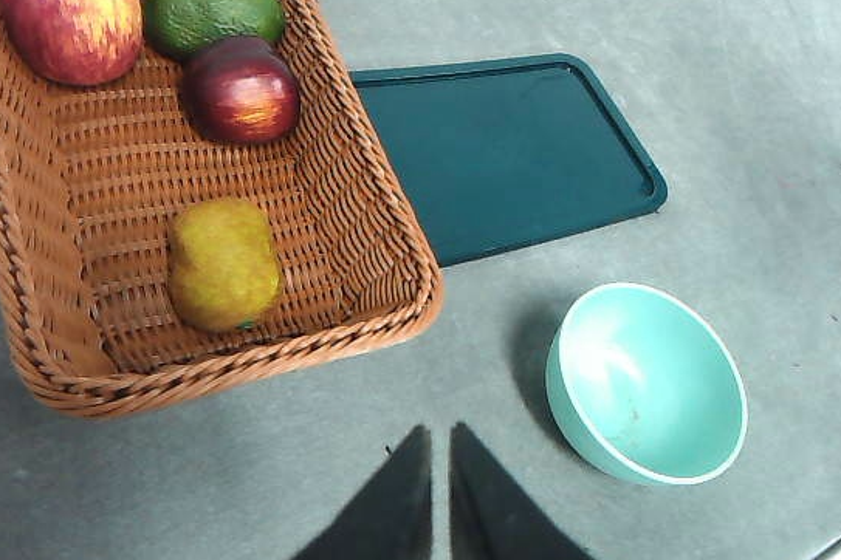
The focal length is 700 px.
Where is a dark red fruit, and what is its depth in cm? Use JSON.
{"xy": [245, 87], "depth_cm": 38.9}
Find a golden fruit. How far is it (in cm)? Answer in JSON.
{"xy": [225, 263], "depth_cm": 33.5}
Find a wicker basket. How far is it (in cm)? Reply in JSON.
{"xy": [384, 214], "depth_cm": 38.5}
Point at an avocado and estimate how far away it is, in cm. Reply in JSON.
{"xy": [211, 8], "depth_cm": 41.2}
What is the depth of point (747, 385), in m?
0.496
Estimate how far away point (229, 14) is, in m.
0.414
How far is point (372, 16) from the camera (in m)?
0.555
